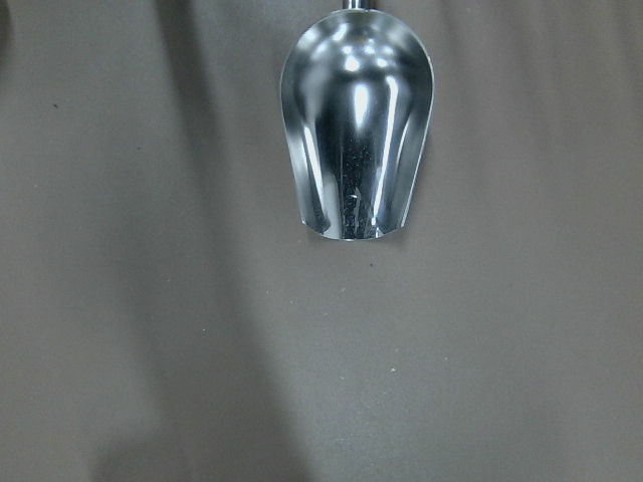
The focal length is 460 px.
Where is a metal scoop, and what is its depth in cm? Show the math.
Pixel: (358, 72)
Opposite edges: (284, 119), (428, 119)
Size in pixels = 428 - 284 = 144 px
Actual size ≈ 9.1 cm
Distance from the camera = focal length * actual size / size in pixels = 460 * 9.1 / 144 = 29.1 cm
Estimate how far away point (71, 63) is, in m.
0.33
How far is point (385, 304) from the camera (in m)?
0.34
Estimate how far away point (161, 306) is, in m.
0.34
